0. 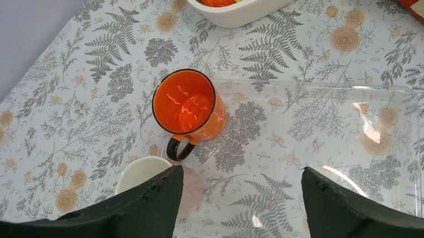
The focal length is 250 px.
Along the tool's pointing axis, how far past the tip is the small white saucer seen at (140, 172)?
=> About 3.0 inches.
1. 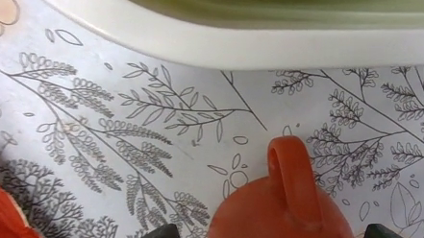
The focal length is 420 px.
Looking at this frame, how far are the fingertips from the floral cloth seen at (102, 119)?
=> About 3.1 inches.
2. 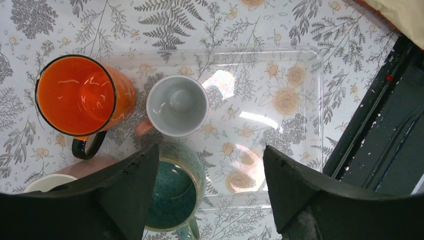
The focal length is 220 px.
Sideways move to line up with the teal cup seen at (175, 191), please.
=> 2.2 inches to the left.
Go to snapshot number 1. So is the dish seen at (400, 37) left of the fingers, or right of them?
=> Right.
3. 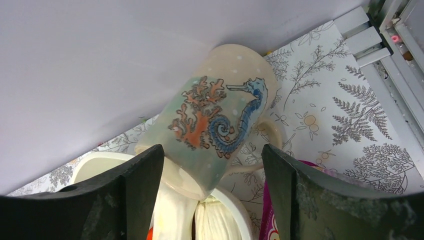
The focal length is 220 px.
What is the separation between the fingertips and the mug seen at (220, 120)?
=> About 1.4 inches.
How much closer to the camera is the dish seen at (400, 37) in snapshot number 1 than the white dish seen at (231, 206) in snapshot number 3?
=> 4.2 inches.
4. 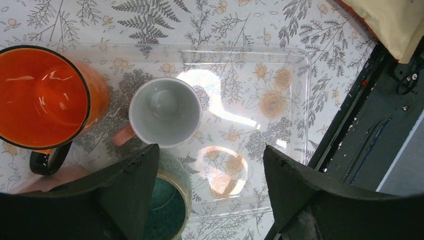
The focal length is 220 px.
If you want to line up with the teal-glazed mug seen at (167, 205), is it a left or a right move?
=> Left.
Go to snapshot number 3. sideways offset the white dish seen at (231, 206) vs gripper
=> 0.7 inches to the right.
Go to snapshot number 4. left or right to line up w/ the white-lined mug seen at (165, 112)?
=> Left.
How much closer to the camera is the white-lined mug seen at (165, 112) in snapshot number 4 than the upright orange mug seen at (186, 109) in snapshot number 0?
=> 4.6 inches.
